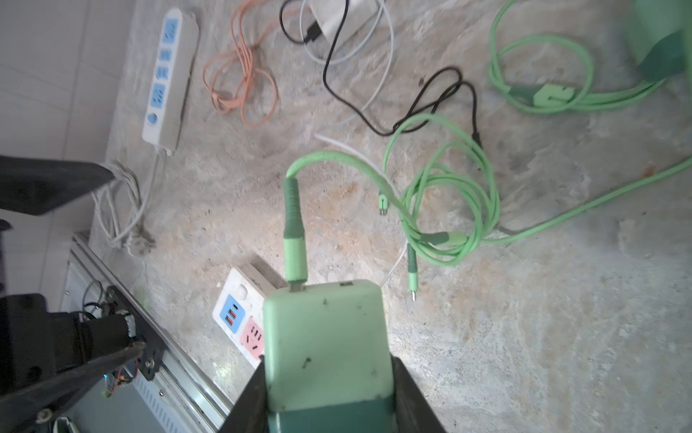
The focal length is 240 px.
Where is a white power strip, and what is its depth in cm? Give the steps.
Location: (178, 38)
Endpoints: (152, 77), (187, 84)
Size in the image = √((187 - 152)² + (84 - 77)²) = 36 px
Actual size ≈ 5.4 cm
Distance = focal length × actual size / size in the image = 240 × 5.4 / 36 = 36.0 cm
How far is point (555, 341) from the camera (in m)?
0.188
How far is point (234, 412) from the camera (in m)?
0.067
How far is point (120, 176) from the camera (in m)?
0.467
